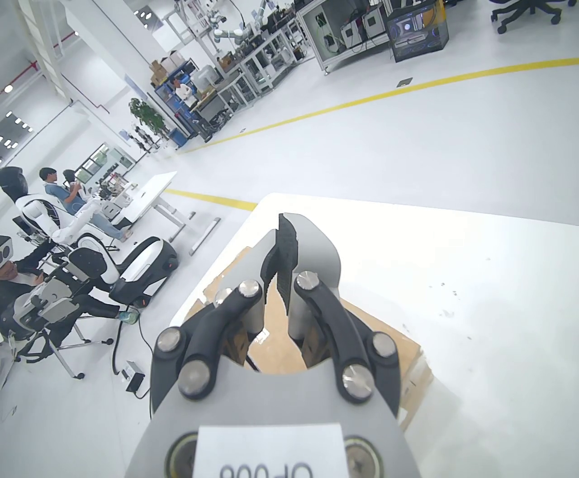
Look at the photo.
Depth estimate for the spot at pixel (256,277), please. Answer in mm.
That's 91 mm.
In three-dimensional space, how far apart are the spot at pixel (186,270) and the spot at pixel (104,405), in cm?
Somewhere around 117.6 cm.
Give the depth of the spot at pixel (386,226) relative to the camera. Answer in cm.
I'd estimate 40.2 cm.
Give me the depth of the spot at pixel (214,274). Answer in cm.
Roughly 59.5 cm from the viewpoint.
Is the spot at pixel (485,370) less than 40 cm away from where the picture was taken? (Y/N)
Y
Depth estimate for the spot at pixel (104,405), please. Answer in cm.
It's roughly 149.0 cm from the lens.
